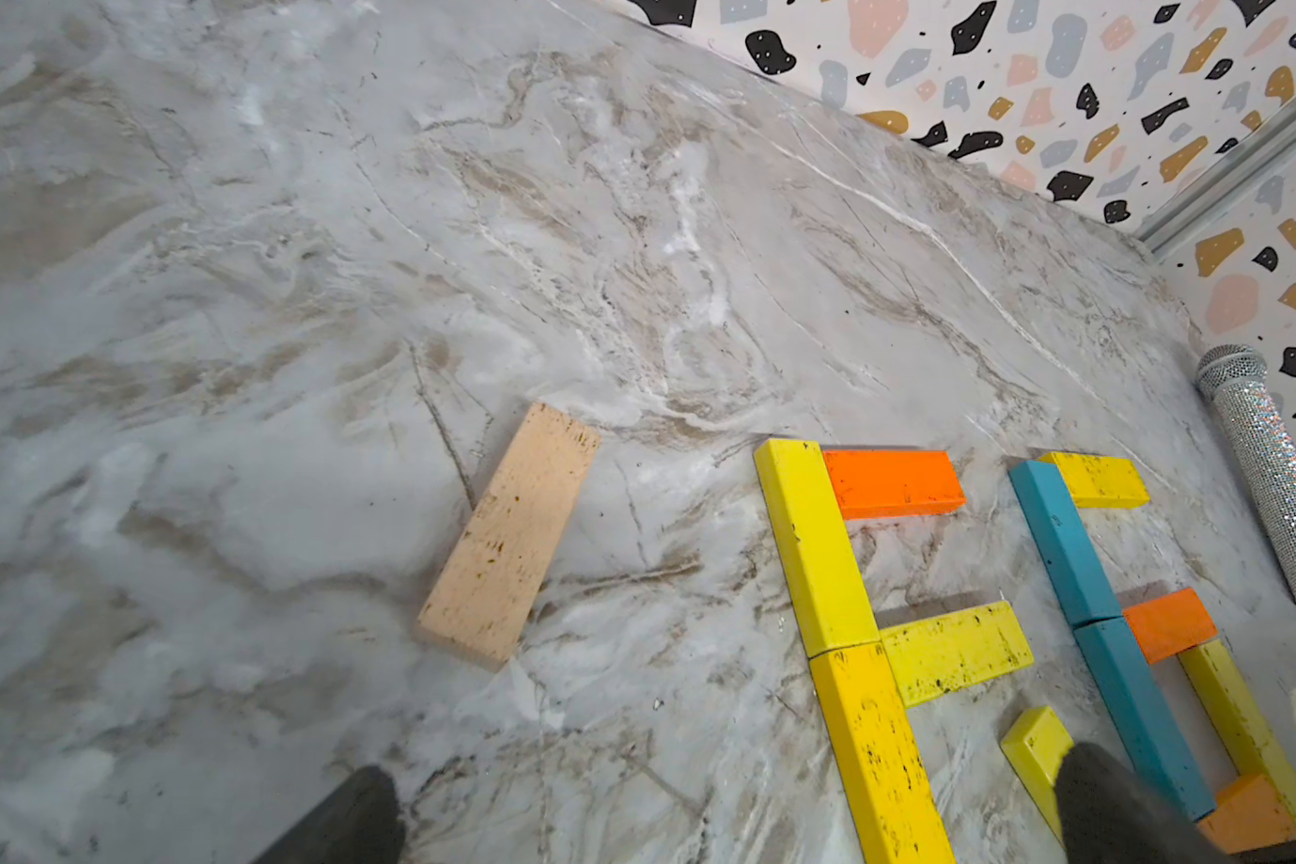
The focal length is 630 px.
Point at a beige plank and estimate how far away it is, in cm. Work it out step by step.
Position in the image: (509, 532)
Endpoints: (458, 652), (571, 417)
Size in the image = √((571 - 458)² + (652 - 417)²) = 261 px
Physical size ≈ 8.7 cm
Depth = focal length · physical size / size in the image = 630 · 8.7 / 261 = 21.0 cm
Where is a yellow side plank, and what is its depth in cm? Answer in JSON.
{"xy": [1244, 728], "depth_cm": 35.0}
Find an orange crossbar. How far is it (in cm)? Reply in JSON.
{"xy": [1169, 624], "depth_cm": 36.4}
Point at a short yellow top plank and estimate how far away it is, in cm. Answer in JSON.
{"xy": [1097, 479], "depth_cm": 40.3}
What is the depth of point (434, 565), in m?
0.21
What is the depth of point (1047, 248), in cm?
59.0
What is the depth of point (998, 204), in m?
0.59
